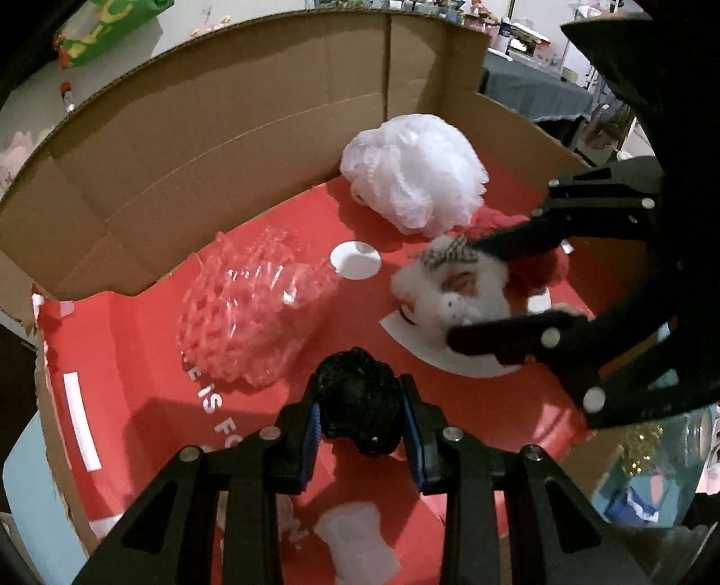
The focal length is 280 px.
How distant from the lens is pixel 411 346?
144 mm

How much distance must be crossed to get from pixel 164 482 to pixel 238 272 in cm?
7.9

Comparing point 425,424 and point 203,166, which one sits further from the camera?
point 203,166

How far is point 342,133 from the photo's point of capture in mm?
170

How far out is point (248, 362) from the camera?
10.7 centimetres

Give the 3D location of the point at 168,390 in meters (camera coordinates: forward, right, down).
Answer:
(0.129, -0.113, 0.046)

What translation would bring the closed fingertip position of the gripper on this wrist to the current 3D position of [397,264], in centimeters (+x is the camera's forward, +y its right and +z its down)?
(3.9, 2.3, -6.4)

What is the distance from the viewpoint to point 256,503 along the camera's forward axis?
0.047m

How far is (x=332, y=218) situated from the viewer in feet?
0.604

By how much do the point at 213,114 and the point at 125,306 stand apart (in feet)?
0.451

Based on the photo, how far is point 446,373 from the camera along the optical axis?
139 millimetres

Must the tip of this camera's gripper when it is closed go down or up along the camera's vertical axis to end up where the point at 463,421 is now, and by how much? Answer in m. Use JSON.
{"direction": "down", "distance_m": 0.022}

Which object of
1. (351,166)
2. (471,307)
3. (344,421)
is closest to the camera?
(344,421)

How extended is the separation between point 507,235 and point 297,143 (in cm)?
14.2

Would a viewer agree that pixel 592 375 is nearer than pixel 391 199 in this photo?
Yes

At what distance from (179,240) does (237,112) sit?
0.303ft

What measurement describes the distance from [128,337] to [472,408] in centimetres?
21.1

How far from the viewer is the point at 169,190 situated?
0.401ft

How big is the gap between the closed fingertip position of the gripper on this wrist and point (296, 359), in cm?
3.6

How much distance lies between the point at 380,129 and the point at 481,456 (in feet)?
0.612

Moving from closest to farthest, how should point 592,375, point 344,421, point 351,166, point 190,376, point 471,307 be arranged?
point 592,375, point 344,421, point 471,307, point 190,376, point 351,166

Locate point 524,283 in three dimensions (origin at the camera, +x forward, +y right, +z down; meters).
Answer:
(0.165, 0.113, -0.020)

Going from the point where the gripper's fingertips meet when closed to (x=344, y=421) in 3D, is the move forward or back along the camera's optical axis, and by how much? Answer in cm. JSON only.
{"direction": "back", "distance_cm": 4.1}

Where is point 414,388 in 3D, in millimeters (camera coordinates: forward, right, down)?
(100, 20, 29)

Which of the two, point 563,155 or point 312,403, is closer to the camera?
point 312,403

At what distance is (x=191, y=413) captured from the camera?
0.411 feet

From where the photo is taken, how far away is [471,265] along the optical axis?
129 millimetres
